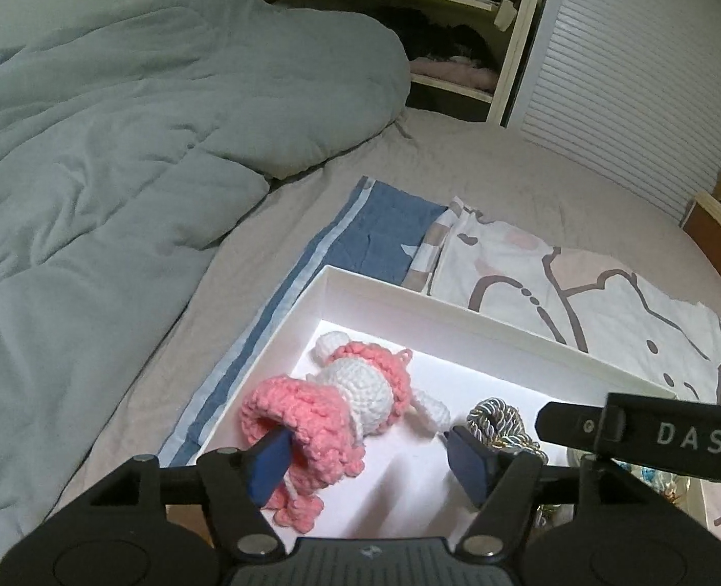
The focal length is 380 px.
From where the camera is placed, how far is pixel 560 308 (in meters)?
0.36

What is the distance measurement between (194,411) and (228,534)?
194mm

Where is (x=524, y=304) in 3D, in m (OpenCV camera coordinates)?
(0.164, 0.009, 0.360)

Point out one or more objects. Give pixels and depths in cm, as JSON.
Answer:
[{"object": "blue cloth", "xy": [371, 237], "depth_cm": 40.1}, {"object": "grey duvet", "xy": [114, 150], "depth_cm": 25.1}, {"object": "louvred door", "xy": [627, 63], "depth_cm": 70.3}, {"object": "white shallow box", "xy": [473, 323], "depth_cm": 25.9}]

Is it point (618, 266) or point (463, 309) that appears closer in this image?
point (463, 309)

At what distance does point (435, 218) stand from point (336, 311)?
22.8 cm

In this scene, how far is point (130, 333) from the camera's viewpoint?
0.23 m

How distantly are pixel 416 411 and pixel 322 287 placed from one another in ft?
0.35

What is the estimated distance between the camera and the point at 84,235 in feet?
0.71

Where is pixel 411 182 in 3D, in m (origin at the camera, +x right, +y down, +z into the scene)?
(0.074, -0.166, 0.553)

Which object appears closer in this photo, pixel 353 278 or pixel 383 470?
pixel 383 470

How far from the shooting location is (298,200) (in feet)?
1.51

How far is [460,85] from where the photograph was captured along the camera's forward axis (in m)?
0.94

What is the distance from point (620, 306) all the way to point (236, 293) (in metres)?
0.43

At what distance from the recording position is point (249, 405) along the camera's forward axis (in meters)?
0.17

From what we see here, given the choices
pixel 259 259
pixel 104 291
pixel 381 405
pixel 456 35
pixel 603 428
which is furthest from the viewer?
pixel 456 35

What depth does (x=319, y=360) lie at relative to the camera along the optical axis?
259 millimetres

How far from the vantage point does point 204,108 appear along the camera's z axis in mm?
341
